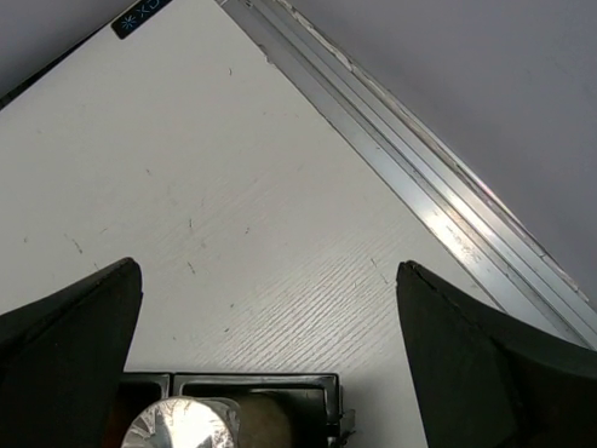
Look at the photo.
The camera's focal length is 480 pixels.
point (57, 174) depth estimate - 0.52 m
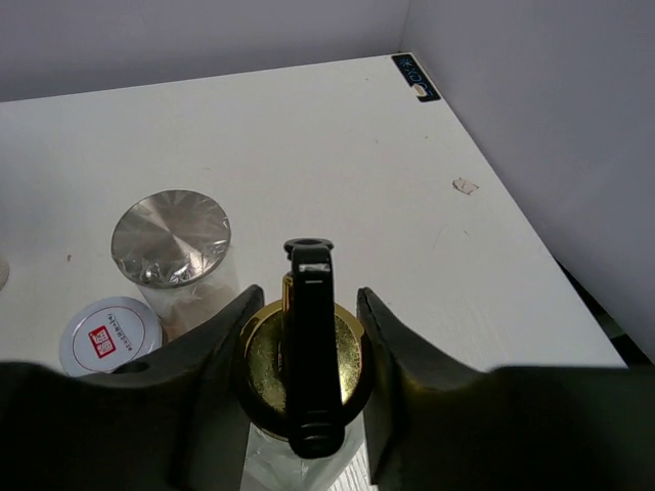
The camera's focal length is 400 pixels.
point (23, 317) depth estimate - 0.35 m
